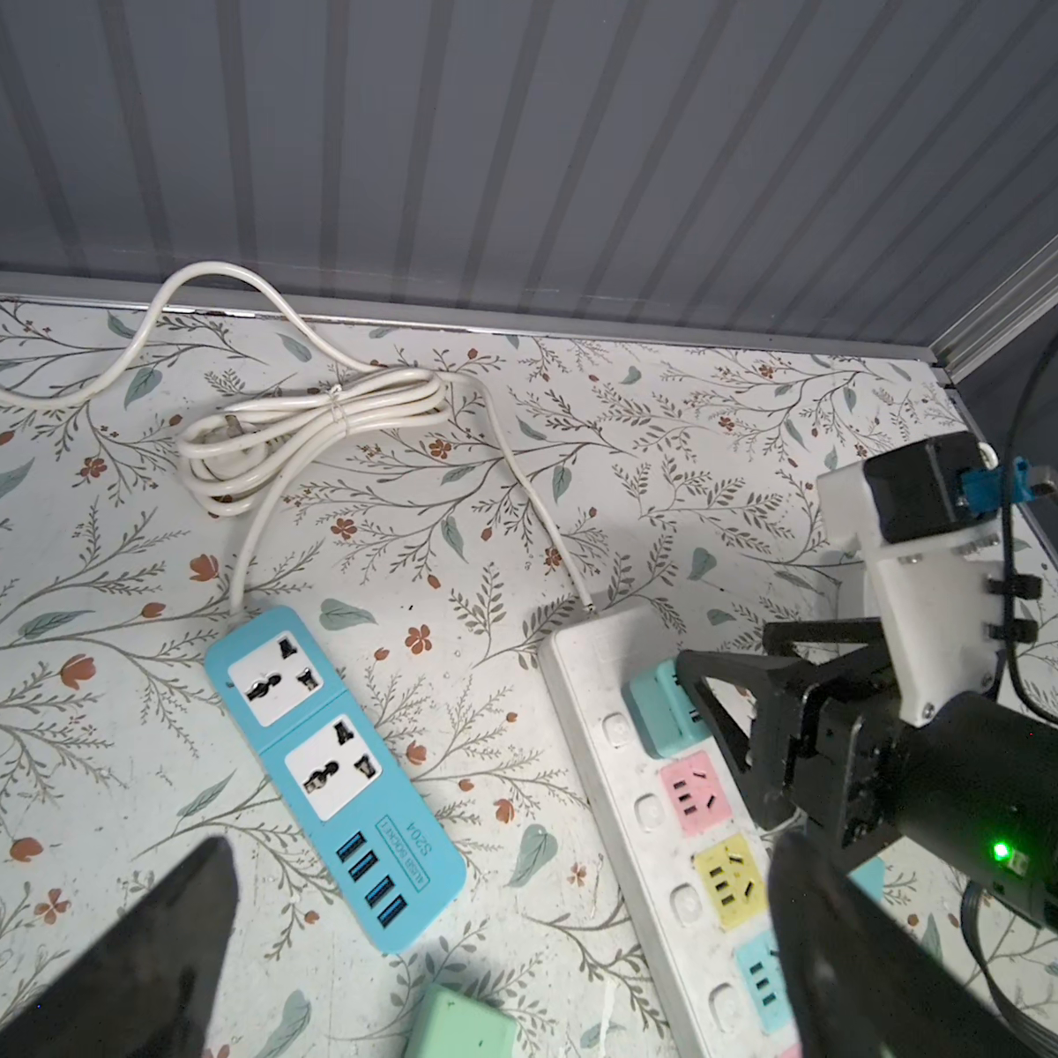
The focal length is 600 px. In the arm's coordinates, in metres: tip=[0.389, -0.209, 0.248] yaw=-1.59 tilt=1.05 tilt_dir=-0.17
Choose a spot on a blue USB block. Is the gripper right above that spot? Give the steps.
Blue USB block: at (362, 813)
Where the gripper would land: (374, 910)
Offset right in the picture ~ -0.009 m
Offset up in the picture ~ 0.036 m
Picture right, in the arm's axes = (cos(yaw), sin(yaw)) = (cos(-1.59), sin(-1.59)) = (-0.019, -1.000)
Picture up, in the arm's axes = (-sin(yaw), cos(yaw)) = (1.000, -0.019)
Move = offset right * picture right + offset up * picture up = -0.009 * (-0.019, -1.000) + 0.036 * (1.000, -0.019) = (0.036, 0.008) m
Goal = tip + move = (0.389, -0.209) + (0.036, 0.008) = (0.425, -0.201) m
Length of the move = sqrt(0.036**2 + 0.008**2) = 0.037 m
Lined up (within 0.02 m)? 0.037 >= 0.02, so no
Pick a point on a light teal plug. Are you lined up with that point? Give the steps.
Light teal plug: at (462, 1026)
Where the gripper would land: (374, 910)
Offset right in the picture ~ 0.042 m
Offset up in the picture ~ -0.040 m
Picture right, in the arm's axes = (cos(yaw), sin(yaw)) = (cos(-1.59), sin(-1.59)) = (-0.019, -1.000)
Picture up, in the arm's axes = (-sin(yaw), cos(yaw)) = (1.000, -0.019)
Move = offset right * picture right + offset up * picture up = 0.042 * (-0.019, -1.000) + (-0.040) * (1.000, -0.019) = (-0.041, -0.041) m
Goal = tip + move = (0.389, -0.209) + (-0.041, -0.041) = (0.348, -0.250) m
Length of the move = sqrt((-0.041)**2 + (-0.041)**2) = 0.058 m
Lined up (within 0.02 m)? 0.058 >= 0.02, so no
